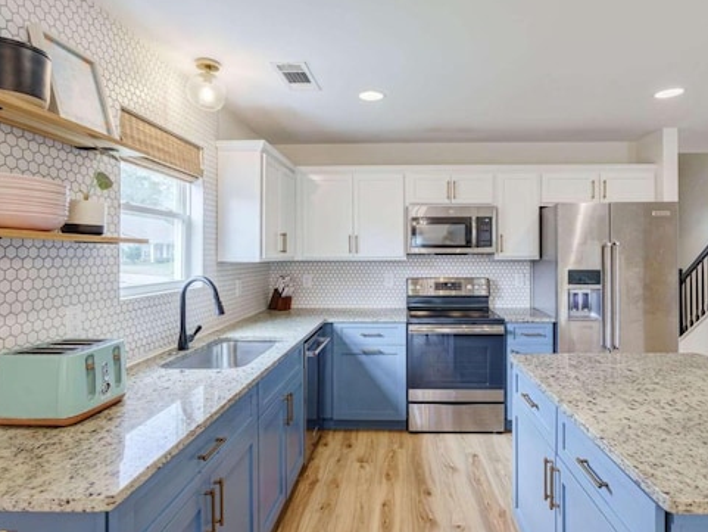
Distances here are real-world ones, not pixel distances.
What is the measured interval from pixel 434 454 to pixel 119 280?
2.31 meters

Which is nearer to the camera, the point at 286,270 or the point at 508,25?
the point at 508,25

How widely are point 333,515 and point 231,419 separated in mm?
1133

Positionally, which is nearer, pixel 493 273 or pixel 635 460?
pixel 635 460

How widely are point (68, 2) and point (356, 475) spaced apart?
9.38 ft

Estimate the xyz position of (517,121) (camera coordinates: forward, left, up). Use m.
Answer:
(3.11, -1.33, 1.17)

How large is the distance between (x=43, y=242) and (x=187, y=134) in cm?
120

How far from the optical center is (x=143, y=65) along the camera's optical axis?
212 cm

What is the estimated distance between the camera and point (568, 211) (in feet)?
9.81

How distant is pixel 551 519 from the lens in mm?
1533

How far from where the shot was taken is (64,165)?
1683 millimetres

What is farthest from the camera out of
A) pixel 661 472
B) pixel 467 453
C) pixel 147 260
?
pixel 467 453

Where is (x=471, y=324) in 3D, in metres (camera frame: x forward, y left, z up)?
(3.19, -0.96, -0.47)

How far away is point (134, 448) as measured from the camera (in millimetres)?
1199

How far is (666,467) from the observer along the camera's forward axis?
0.92 metres

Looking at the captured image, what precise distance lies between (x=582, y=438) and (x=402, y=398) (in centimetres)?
212

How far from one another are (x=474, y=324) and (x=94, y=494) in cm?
269

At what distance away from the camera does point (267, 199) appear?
2.97 meters

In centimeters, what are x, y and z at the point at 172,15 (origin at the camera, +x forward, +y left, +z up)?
(185, 79, 112)

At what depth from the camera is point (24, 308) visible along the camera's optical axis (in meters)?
1.54

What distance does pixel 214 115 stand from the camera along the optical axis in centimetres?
289

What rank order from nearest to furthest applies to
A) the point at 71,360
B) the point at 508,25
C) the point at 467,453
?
the point at 71,360 < the point at 508,25 < the point at 467,453

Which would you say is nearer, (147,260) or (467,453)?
(147,260)
